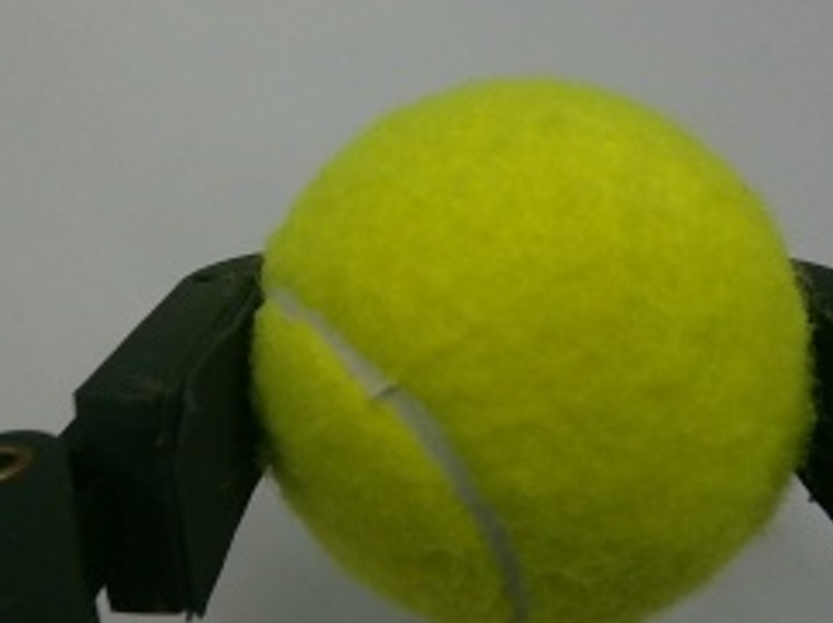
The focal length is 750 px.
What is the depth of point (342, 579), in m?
0.153
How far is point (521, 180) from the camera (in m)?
0.071
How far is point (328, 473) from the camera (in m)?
0.075
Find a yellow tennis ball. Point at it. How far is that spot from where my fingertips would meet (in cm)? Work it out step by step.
Where the fingertips would meet: at (512, 304), depth ≈ 11.2 cm
Yellow tennis ball: at (531, 345), depth ≈ 6.8 cm
Forward = object depth - fingertip depth = 6.8 - 11.2 = -4.4 cm
Right of the fingertips ≈ -0.2 cm
Down from the fingertips ≈ 0.1 cm
Total distance = √(forward² + right² + down²) = √((-4.4)² + (-0.2)² + 0.1²) = 4.4 cm
